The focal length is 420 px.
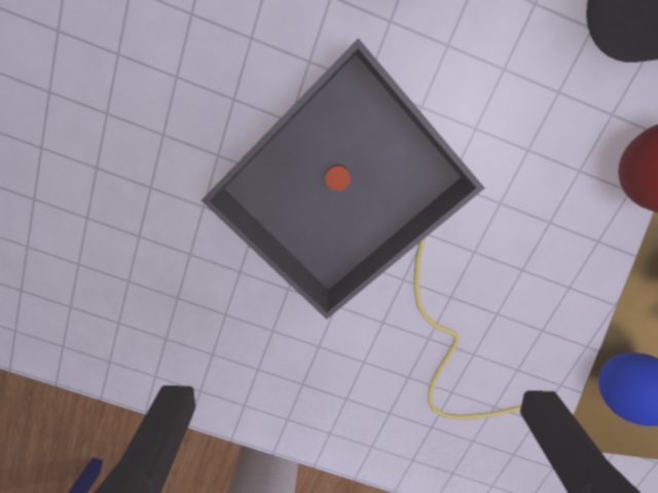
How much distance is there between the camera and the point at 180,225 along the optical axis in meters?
0.364

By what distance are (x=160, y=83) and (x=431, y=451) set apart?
0.426m

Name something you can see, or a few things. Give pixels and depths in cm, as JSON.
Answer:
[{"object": "tray", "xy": [374, 200], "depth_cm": 34.9}, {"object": "ball", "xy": [631, 387], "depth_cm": 34.6}, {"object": "cap", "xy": [337, 177], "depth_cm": 33.2}]

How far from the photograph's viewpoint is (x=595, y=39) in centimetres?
30.2

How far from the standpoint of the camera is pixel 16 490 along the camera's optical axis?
4.575 feet

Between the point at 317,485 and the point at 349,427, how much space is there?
1.083 meters

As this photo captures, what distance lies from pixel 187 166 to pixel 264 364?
0.645ft

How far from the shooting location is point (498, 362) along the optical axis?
39.9cm

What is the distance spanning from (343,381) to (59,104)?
1.125 ft

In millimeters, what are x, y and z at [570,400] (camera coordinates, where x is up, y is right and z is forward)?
(-149, 234, 410)

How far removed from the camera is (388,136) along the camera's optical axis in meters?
0.331

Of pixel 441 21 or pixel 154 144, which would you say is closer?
pixel 441 21

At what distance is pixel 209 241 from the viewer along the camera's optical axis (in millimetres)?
368

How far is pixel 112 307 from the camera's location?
1.289 feet

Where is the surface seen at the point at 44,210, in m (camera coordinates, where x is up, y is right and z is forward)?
(0.031, -0.245, 0.364)

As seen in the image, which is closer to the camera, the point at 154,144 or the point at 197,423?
the point at 154,144

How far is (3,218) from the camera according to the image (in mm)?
367

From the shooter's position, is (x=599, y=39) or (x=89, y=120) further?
(x=89, y=120)
